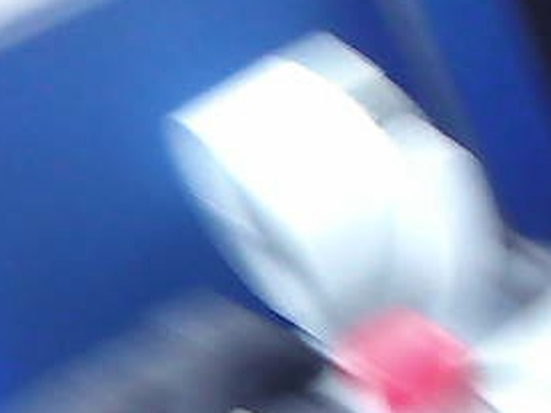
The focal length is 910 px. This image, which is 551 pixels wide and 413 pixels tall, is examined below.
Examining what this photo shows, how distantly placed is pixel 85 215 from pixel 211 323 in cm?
17.7

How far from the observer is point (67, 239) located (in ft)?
2.603

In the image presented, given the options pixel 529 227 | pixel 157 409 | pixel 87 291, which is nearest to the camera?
pixel 157 409

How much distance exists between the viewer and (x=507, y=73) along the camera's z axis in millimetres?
791

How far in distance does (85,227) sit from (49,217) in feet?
0.098

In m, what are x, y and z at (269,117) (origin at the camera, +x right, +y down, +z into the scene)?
(-0.004, -0.064, 0.680)

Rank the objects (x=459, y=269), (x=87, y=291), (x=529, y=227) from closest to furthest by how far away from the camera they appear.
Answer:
(x=459, y=269) → (x=87, y=291) → (x=529, y=227)

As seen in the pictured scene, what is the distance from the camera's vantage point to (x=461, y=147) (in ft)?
3.055

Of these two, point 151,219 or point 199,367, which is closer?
point 199,367

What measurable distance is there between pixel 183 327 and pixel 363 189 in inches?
6.59

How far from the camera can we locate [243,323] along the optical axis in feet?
2.284

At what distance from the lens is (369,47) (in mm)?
896

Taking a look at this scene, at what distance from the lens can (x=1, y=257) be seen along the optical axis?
2.539 feet

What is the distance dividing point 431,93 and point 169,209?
29.6cm

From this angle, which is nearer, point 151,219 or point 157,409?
point 157,409

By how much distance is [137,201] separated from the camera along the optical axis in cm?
81.5

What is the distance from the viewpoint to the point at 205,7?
2.726ft

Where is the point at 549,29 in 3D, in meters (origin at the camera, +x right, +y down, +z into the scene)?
(0.148, -0.096, 0.491)

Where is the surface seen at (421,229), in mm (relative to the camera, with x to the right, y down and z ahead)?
(108, 16, 672)

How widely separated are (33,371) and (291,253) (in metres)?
0.272

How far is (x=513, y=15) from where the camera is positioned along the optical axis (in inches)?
20.14

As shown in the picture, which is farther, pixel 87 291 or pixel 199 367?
pixel 87 291

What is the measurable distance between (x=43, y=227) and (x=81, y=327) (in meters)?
0.091
